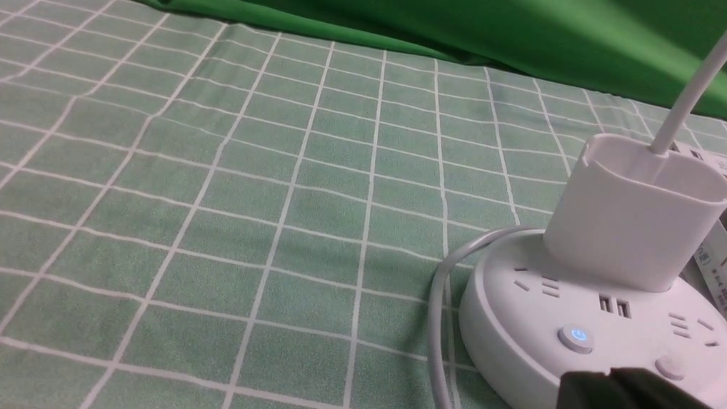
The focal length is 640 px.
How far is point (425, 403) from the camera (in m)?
0.283
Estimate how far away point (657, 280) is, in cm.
32.5
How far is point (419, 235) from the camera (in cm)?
38.7
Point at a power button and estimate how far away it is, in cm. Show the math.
Position in the image: (575, 337)
Opposite edges: (559, 330), (593, 347)
Apparent size = sqrt((593 - 559)^2 + (347 - 330)^2) = 38 px
Real size: about 1.6 cm
Distance = focal length * real size / apparent size = 640 * 1.6 / 38 = 26.9 cm
